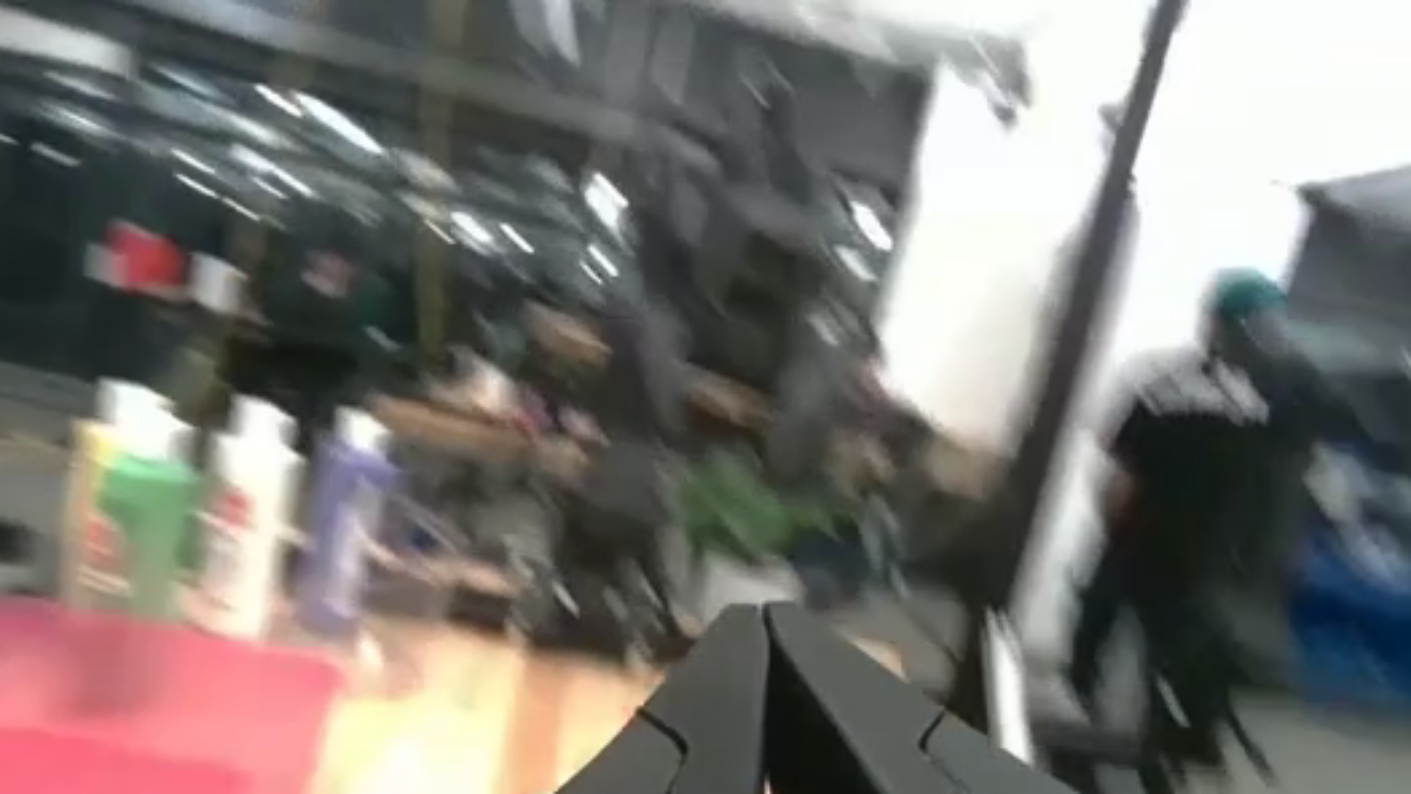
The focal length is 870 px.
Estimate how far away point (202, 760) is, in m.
0.472
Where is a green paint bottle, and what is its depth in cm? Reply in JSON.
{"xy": [146, 492], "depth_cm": 48.2}
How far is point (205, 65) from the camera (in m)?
3.835
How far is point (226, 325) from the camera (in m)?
3.830
